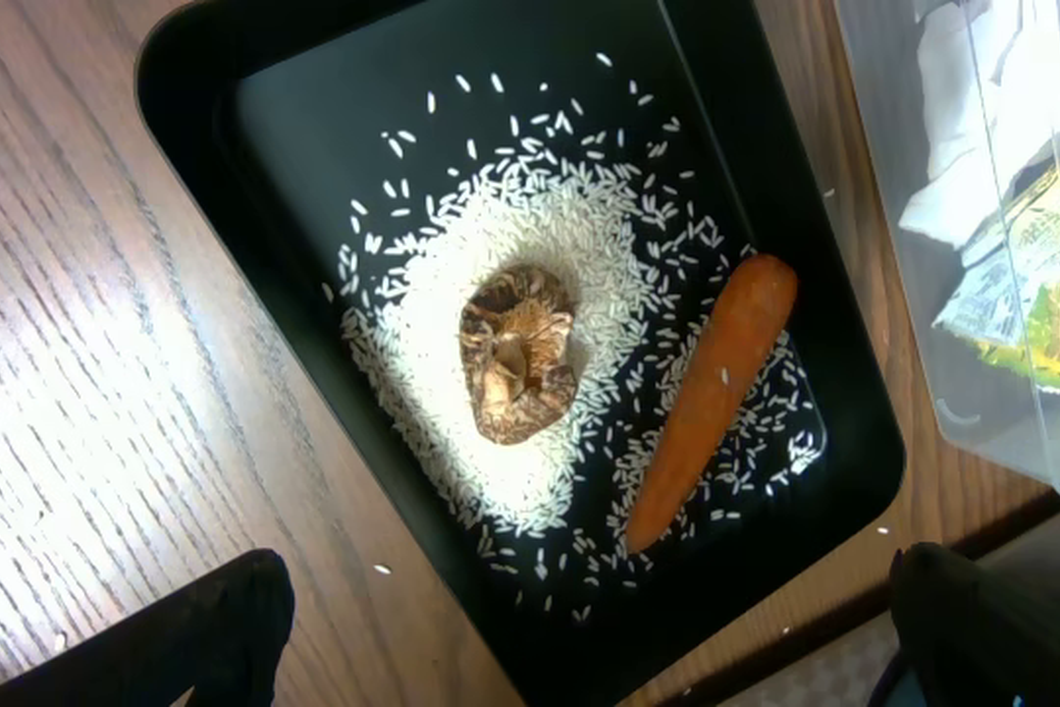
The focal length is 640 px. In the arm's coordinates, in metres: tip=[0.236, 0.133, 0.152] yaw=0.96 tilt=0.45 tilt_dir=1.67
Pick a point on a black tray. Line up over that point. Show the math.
Black tray: pixel (211, 81)
Where the gripper would land: (447, 375)
Gap right in the image ≈ -0.071 m
Gap up in the image ≈ 0.098 m
Image right, in the arm's axes = (cos(yaw), sin(yaw)) = (cos(0.96), sin(0.96)) = (0.574, 0.819)
Image up, in the arm's axes = (-sin(yaw), cos(yaw)) = (-0.819, 0.574)
Move = gap right × image right + gap up × image up = -0.071 × (0.574, 0.819) + 0.098 × (-0.819, 0.574) = (-0.121, -0.002) m
New position = tip + move = (0.236, 0.133) + (-0.121, -0.002) = (0.115, 0.131) m
Distance to move = √((-0.121)² + (-0.002)²) = 0.121 m
Lined up before the move (within 0.02 m)? 0.121 ≥ 0.02, so no
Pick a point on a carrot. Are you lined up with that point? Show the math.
Carrot: pixel (742, 326)
Where the gripper would land: (447, 375)
Gap right in the image ≈ 0.112 m
Gap up in the image ≈ 0.018 m
Image right, in the arm's axes = (cos(yaw), sin(yaw)) = (cos(0.96), sin(0.96)) = (0.574, 0.819)
Image up, in the arm's axes = (-sin(yaw), cos(yaw)) = (-0.819, 0.574)
Move = gap right × image right + gap up × image up = 0.112 × (0.574, 0.819) + 0.018 × (-0.819, 0.574) = (0.050, 0.102) m
New position = tip + move = (0.236, 0.133) + (0.050, 0.102) = (0.286, 0.235) m
Distance to move = √(0.050² + 0.102²) = 0.114 m
Lined up (within 0.02 m)? 0.114 ≥ 0.02, so no
